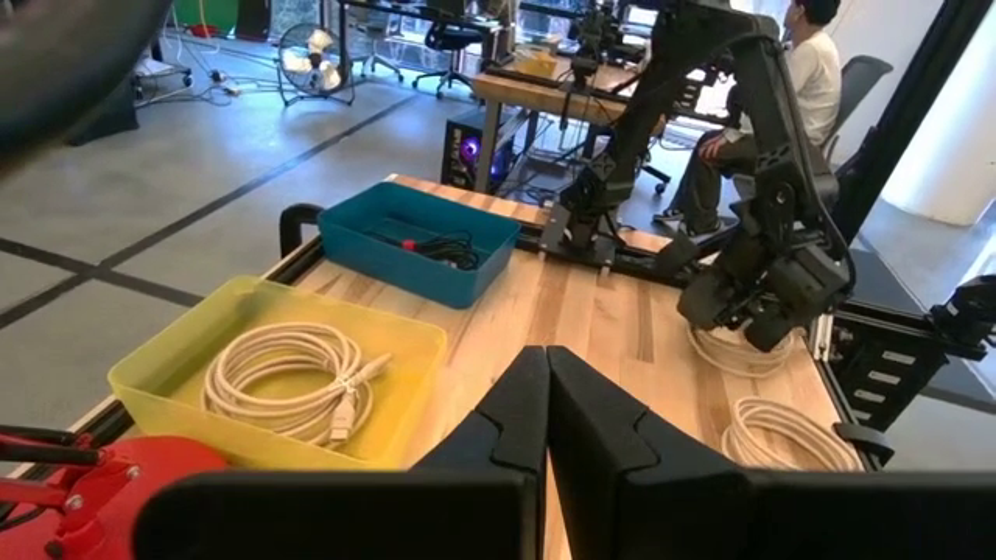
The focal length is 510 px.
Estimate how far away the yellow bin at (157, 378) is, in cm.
47.0
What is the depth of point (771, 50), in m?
0.543
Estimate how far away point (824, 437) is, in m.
0.565
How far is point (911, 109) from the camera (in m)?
0.637
